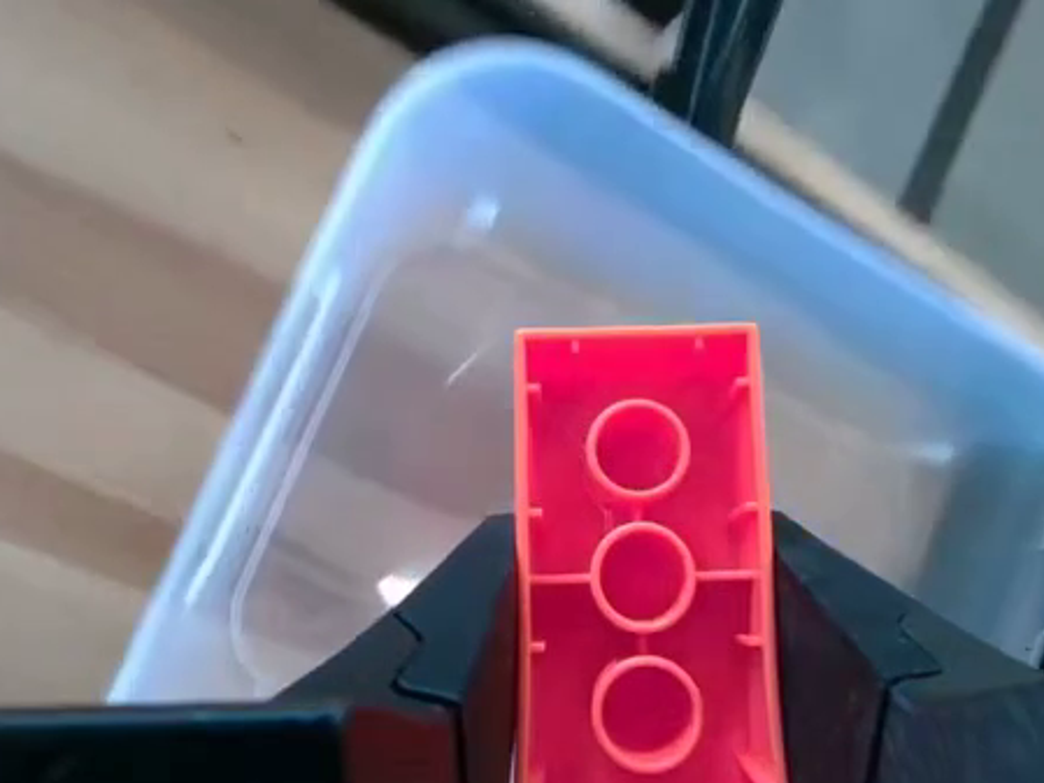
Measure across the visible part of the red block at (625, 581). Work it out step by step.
Physical span ≈ 2.9 cm
Opposite edges: (522, 582), (771, 580)
Apparent span = √((771 − 522)² + (582 − 580)²) = 249 px
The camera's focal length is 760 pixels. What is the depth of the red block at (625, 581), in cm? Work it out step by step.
Depth = focal length × physical span / apparent span = 760 × 2.9 / 249 = 8.9 cm
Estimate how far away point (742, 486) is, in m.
0.10
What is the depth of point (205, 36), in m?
0.17
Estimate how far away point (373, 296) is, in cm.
18.3
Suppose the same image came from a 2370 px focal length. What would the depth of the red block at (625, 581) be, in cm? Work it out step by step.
Depth = focal length × physical span / apparent span = 2370 × 2.9 / 249 = 27.6 cm
